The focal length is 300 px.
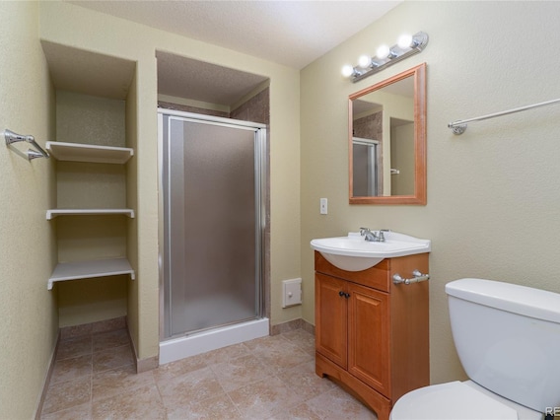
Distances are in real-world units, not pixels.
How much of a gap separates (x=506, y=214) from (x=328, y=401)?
135 cm

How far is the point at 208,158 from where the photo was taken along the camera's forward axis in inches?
92.2

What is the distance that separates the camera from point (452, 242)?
4.99ft

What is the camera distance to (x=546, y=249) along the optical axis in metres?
1.18

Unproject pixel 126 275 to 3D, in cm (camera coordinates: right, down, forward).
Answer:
(-139, 60, 281)

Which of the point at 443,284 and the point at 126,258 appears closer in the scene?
the point at 443,284

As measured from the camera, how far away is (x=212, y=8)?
1.84 meters

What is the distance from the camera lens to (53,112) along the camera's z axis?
8.18 ft

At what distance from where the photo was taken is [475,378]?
3.75ft

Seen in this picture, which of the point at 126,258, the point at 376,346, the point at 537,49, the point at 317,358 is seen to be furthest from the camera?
the point at 126,258

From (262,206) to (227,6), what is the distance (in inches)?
56.3

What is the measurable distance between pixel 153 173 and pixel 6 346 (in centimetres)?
123

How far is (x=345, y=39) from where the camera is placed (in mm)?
2160

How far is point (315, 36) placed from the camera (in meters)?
2.13

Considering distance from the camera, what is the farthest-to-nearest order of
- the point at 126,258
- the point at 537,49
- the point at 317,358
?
the point at 126,258
the point at 317,358
the point at 537,49

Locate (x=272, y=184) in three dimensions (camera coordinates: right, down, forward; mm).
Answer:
(-58, -213, 2556)

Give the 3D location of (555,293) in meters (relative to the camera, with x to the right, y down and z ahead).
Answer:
(1.08, 0.33, 1.13)

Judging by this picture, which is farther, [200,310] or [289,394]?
[200,310]

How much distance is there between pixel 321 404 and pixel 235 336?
0.95m

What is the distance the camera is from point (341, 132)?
87.7 inches

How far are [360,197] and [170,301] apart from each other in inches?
61.0

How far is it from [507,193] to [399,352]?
910 mm

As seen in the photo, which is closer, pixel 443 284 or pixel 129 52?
pixel 443 284
